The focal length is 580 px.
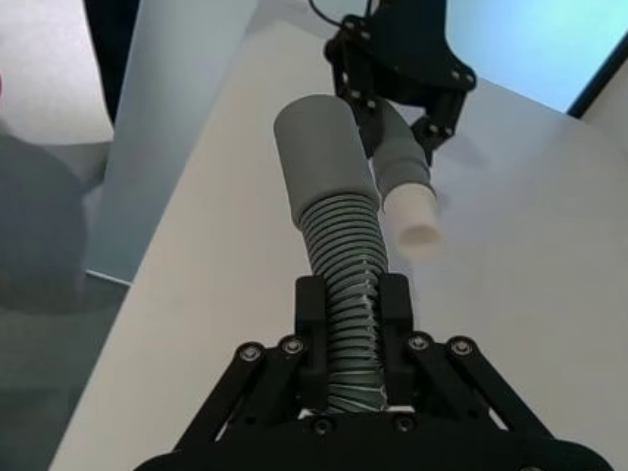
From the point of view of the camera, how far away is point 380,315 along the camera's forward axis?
160 millimetres

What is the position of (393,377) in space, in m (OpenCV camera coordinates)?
(0.020, 0.036, 0.149)

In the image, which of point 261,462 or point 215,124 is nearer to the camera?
point 261,462

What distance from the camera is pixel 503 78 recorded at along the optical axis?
0.888m

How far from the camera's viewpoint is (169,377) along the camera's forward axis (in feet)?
0.919

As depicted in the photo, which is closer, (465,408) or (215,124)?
(465,408)

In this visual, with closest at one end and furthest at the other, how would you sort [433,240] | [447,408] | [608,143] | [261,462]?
[261,462] → [447,408] → [433,240] → [608,143]

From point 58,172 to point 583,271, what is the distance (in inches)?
53.08

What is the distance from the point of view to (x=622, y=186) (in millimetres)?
644

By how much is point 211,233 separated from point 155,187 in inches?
31.13

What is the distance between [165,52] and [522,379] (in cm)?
75.9

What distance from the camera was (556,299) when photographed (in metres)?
0.447

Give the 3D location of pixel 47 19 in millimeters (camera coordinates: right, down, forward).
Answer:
(-936, -759, 2022)

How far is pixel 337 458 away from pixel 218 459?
23mm

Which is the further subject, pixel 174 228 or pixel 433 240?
pixel 174 228

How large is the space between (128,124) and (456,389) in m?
0.987

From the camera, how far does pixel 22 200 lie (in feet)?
4.565

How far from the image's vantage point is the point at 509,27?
83.3 cm

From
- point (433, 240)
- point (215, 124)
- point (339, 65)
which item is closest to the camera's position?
point (433, 240)

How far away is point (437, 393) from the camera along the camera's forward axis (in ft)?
0.455

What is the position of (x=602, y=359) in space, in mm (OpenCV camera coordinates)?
(207, 89, 410)

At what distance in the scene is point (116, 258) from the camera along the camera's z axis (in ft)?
4.179

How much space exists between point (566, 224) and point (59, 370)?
3.139 feet
